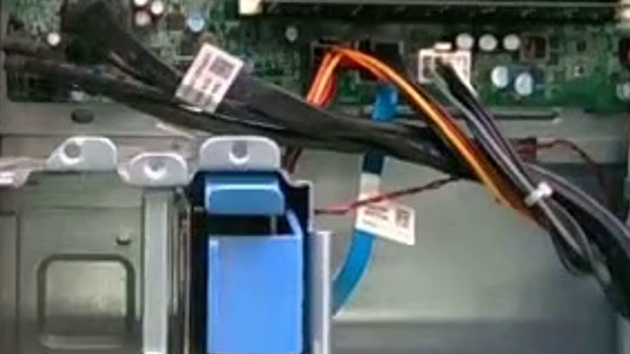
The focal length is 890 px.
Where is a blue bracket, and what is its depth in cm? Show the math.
Location: (254, 270)
Endpoints: (208, 266), (306, 266)
Apparent size = 306 - 208 = 98 px
True size ≈ 2.2 cm
Distance = focal length * true size / apparent size = 890 * 2.2 / 98 = 20.0 cm
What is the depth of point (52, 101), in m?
0.328
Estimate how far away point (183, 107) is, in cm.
27.2
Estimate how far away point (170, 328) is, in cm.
19.7
